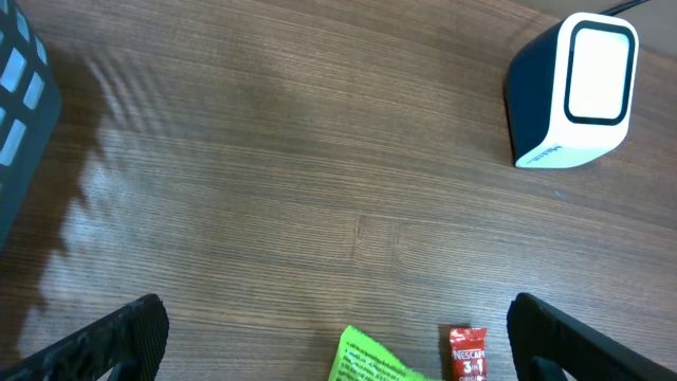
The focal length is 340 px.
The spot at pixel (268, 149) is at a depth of 29 centimetres.
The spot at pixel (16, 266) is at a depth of 23 centimetres.
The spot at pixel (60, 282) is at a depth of 23 centimetres.
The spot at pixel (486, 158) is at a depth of 34 centimetres.
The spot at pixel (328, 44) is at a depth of 32 centimetres.
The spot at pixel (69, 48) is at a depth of 27 centimetres.
